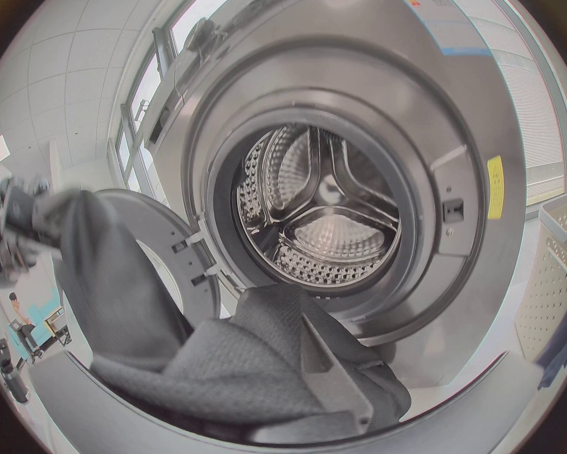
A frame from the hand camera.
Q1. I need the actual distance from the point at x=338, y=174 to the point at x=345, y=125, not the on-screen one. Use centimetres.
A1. 30 centimetres.

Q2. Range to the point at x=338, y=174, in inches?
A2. 16 inches.

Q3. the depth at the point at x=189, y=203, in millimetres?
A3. 306 millimetres.

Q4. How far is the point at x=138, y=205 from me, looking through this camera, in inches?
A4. 10 inches.

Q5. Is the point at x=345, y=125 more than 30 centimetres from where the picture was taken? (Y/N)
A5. N.

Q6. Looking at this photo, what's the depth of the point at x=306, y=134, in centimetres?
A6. 43 centimetres.

